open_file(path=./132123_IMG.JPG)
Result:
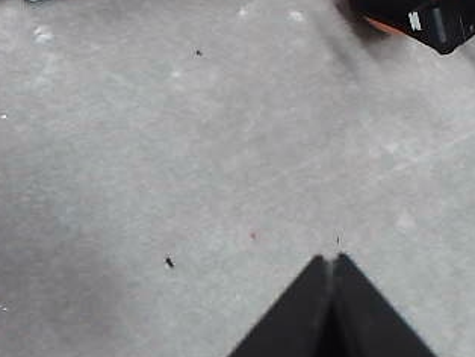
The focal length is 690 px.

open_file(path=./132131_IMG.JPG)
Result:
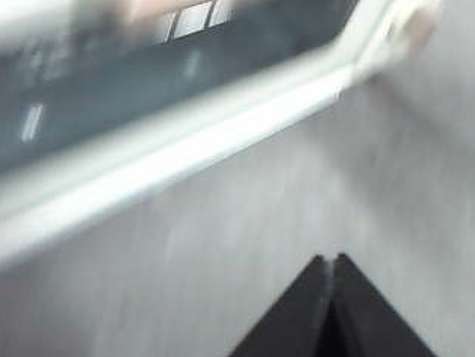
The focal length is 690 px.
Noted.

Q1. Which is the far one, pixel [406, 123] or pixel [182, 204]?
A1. Pixel [406, 123]

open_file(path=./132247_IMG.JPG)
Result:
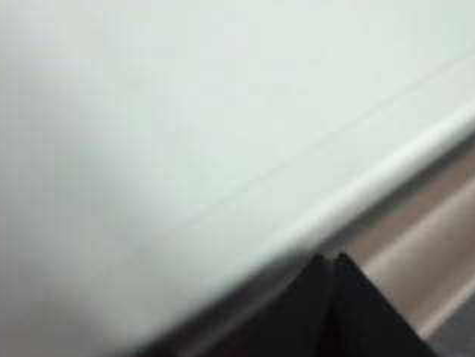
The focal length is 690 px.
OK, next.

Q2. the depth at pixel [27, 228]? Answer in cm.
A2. Approximately 11.6 cm

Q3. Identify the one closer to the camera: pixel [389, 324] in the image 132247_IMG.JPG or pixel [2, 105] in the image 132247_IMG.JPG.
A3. Pixel [389, 324] in the image 132247_IMG.JPG

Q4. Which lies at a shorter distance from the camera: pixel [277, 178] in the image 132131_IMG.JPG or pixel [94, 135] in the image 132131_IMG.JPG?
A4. Pixel [94, 135] in the image 132131_IMG.JPG

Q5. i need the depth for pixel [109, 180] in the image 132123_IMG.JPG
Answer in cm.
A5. Approximately 34.1 cm

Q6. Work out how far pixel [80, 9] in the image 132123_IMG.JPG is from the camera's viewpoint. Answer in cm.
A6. Approximately 37.7 cm

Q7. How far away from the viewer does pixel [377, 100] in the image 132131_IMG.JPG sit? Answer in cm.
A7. Approximately 49.4 cm

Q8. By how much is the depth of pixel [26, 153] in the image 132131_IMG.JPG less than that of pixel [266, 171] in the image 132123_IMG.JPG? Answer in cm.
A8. 7.4 cm

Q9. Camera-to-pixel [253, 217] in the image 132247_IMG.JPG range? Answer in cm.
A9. Approximately 12.3 cm

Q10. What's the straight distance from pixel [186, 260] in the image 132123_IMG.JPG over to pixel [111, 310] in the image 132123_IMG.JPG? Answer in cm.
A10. Approximately 4.0 cm

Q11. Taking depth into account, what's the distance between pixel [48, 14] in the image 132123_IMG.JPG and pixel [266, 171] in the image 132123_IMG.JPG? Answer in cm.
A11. Approximately 14.1 cm

